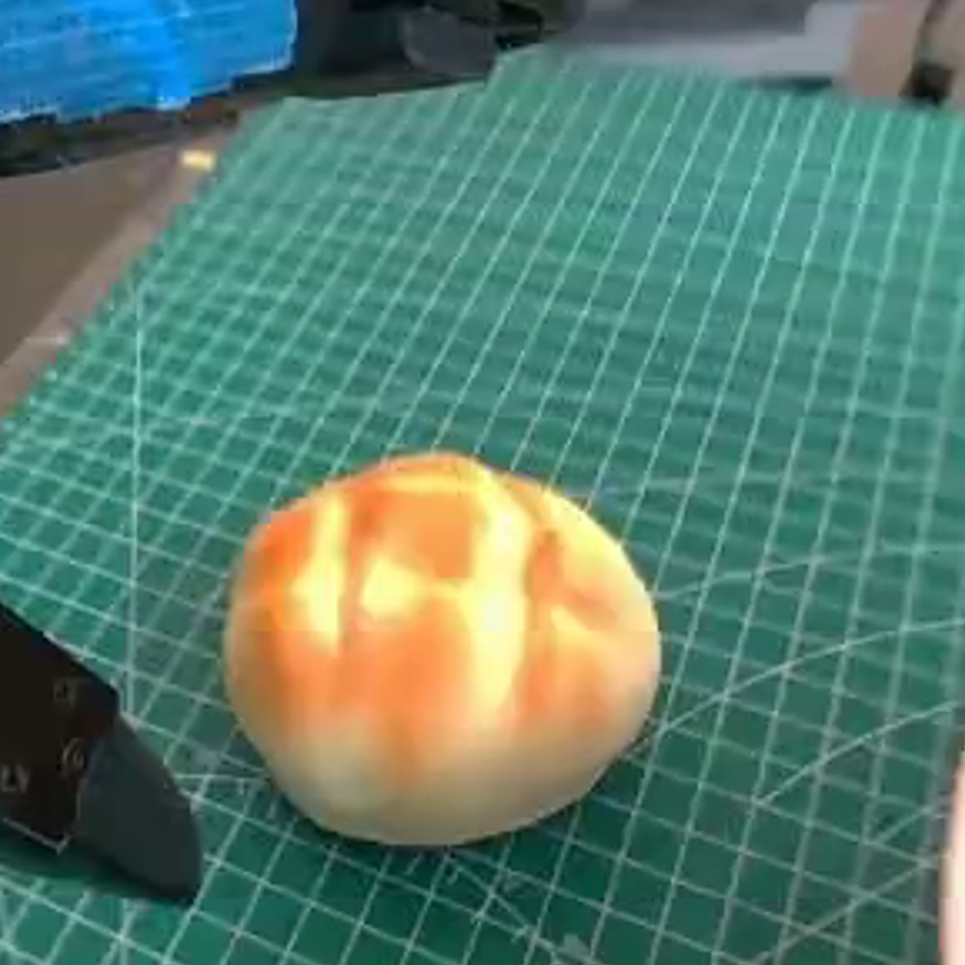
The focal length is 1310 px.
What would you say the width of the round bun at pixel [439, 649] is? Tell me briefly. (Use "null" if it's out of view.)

About 2.9 inches.

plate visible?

no

